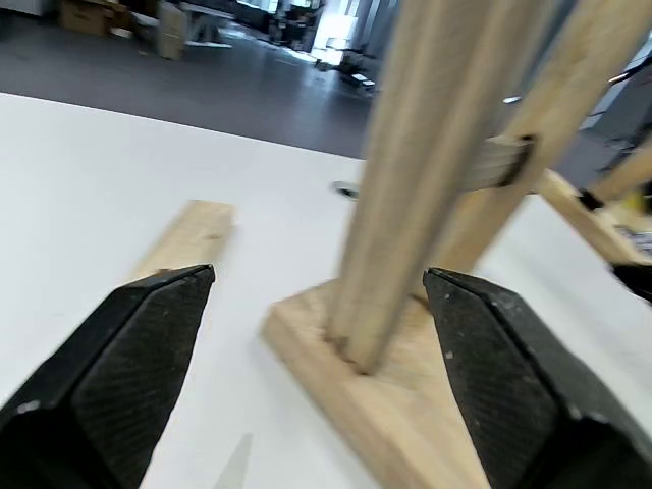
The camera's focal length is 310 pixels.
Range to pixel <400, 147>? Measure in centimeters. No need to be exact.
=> Approx. 12 cm
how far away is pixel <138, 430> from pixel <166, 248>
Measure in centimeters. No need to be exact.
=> Approx. 16 cm
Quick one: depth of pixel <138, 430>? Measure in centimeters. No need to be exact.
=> Approx. 6 cm
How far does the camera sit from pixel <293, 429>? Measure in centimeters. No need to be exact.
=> Approx. 15 cm
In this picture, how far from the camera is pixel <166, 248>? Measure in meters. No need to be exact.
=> Approx. 0.20 m
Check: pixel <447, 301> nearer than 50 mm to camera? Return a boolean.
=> False
